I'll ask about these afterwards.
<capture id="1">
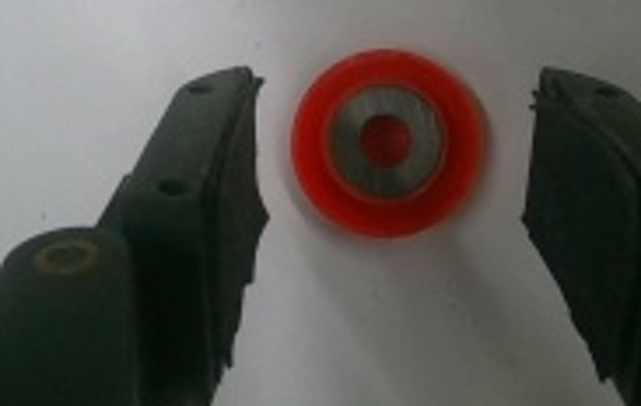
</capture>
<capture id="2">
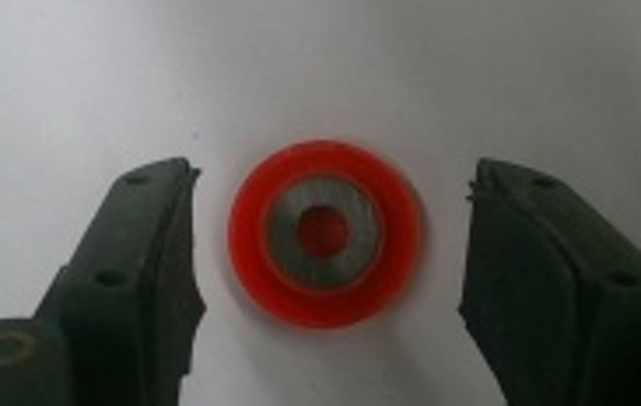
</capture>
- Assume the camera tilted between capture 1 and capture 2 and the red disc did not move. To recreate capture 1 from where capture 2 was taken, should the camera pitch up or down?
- down
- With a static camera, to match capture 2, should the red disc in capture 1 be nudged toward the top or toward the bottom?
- toward the bottom
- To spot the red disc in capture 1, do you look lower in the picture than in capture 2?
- no
